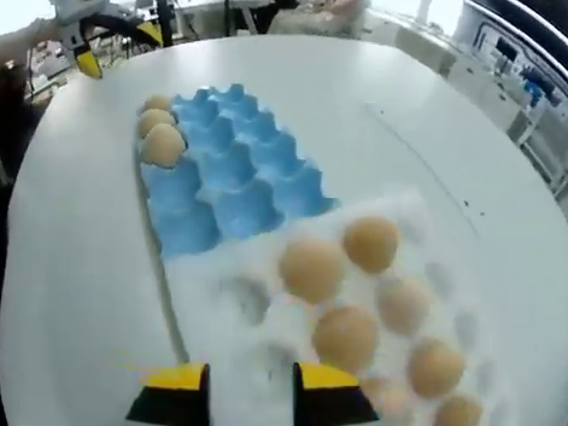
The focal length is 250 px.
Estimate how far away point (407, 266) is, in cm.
16.4
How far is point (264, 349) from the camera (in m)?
0.138
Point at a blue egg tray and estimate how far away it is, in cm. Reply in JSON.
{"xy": [239, 182], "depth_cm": 20.8}
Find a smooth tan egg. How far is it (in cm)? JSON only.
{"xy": [311, 267], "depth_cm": 15.3}
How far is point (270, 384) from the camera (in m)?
0.128
